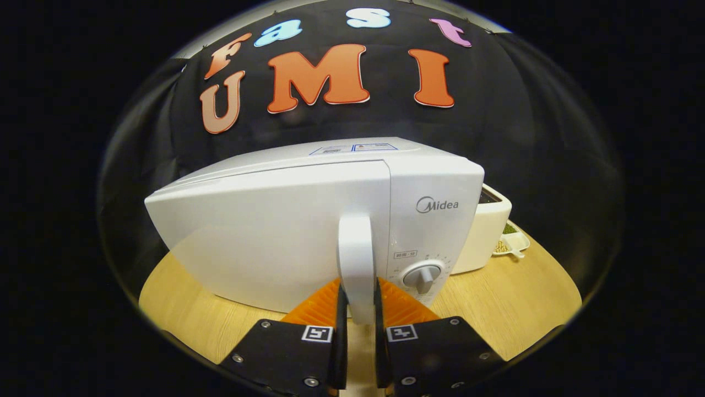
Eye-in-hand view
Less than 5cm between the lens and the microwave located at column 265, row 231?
Nope
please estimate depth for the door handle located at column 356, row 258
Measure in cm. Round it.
11cm
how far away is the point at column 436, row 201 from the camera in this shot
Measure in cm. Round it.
12cm
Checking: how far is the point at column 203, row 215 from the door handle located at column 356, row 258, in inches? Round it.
6in
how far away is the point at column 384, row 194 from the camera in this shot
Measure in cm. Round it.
12cm
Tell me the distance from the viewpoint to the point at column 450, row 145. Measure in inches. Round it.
23in
